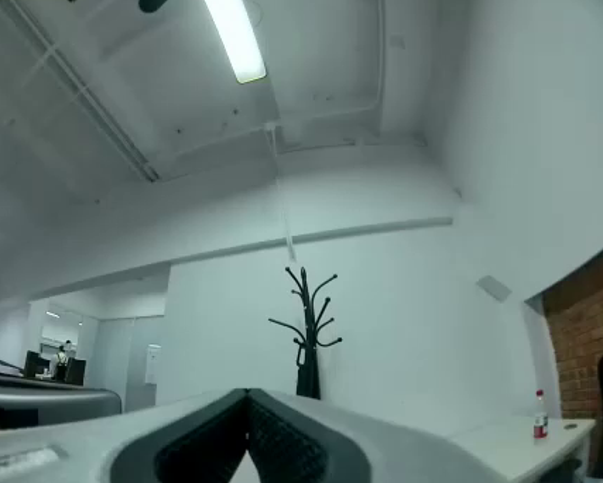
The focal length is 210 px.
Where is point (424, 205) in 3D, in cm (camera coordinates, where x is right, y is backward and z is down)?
(101.0, -174.1, -31.1)

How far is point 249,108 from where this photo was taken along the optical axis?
2089 mm

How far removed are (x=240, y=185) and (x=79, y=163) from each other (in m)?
2.520

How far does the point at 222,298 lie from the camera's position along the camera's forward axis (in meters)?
1.474

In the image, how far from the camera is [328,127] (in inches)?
91.34

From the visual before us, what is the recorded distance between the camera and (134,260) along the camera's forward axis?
1.740 metres

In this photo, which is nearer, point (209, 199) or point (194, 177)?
point (209, 199)

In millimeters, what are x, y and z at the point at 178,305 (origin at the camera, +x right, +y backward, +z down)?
(-978, -1464, 504)

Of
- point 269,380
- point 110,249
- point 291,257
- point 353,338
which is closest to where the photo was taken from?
point 269,380

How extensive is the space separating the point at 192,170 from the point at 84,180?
1933mm

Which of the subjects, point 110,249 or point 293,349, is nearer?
point 293,349

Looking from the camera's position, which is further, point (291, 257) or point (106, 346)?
point (106, 346)

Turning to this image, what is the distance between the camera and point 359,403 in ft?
3.376

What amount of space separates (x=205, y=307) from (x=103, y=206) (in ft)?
8.791

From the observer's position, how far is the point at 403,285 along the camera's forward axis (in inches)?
56.36

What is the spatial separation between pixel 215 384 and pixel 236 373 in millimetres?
173

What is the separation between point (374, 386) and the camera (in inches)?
42.52

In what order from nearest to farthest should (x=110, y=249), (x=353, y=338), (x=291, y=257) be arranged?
(x=353, y=338) → (x=291, y=257) → (x=110, y=249)

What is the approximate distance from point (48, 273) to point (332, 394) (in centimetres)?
420.1

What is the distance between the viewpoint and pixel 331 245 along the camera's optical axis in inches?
65.55

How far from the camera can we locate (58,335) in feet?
7.973

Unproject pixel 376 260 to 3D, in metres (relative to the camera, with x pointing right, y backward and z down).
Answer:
(0.542, -1.559, 0.127)

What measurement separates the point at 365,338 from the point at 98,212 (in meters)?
3.799
